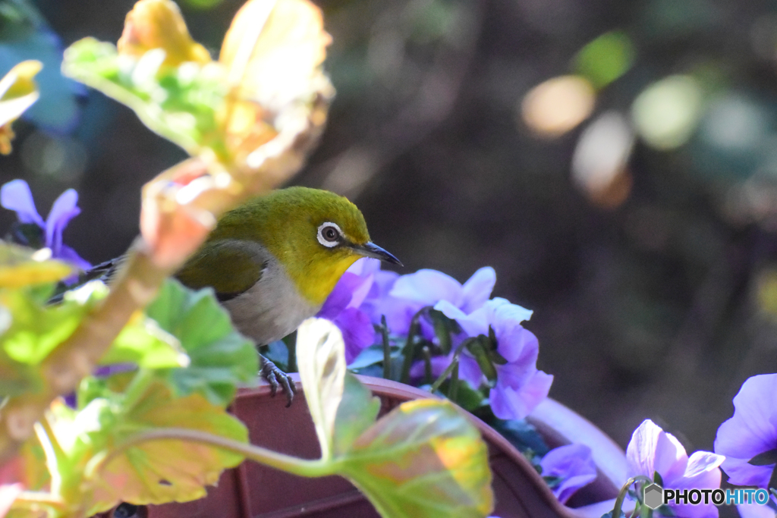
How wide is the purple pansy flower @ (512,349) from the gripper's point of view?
Approx. 2.9 centimetres.

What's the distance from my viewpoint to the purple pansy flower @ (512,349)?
Approx. 28.2 centimetres.

